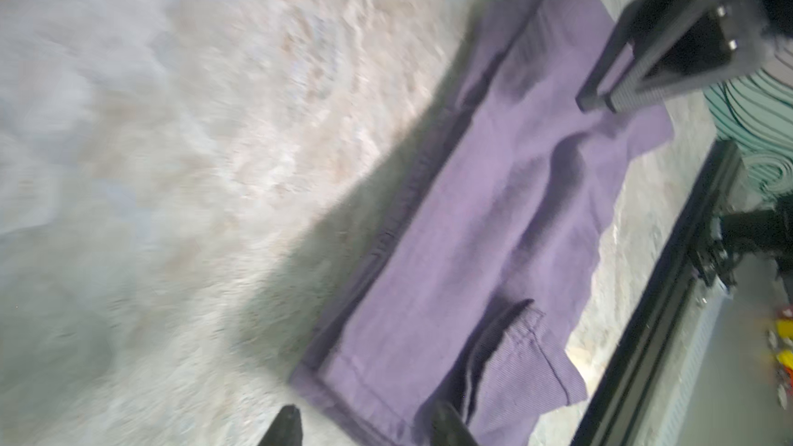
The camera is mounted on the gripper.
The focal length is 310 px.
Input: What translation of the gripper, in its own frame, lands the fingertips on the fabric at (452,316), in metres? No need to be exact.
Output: You'd move 0.06 m to the right, 0.06 m down and 0.11 m forward.
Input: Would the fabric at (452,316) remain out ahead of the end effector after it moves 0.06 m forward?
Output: Yes
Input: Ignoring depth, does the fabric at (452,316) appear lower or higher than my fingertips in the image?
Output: In the image, the fabric at (452,316) appears higher than the fingertips.
